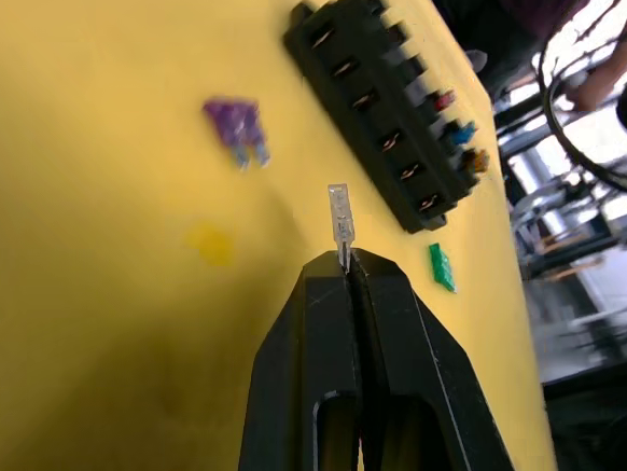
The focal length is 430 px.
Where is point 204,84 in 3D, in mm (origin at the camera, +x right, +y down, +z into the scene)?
(-29, -40, 111)

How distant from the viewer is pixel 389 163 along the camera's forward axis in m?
0.17

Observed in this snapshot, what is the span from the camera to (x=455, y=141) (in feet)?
0.55

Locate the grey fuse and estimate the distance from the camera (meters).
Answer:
[339,216], 0.103 meters

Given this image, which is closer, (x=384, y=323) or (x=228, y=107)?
(x=384, y=323)

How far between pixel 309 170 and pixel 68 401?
0.09m

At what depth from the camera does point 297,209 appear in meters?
0.12

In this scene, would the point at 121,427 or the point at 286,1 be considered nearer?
the point at 121,427

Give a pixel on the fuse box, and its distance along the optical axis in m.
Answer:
(384, 126), 0.162 m

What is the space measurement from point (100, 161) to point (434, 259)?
0.14 m

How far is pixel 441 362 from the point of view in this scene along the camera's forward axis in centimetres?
6.3

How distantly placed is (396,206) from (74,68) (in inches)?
4.74

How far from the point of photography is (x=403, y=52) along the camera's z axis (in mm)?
167

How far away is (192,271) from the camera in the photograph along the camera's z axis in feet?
0.28

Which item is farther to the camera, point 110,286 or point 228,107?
point 228,107

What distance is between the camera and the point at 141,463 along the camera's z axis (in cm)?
6.7

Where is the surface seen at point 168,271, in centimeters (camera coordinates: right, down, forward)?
(-2.8, 0.7, 8.1)

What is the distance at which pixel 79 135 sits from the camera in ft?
0.26
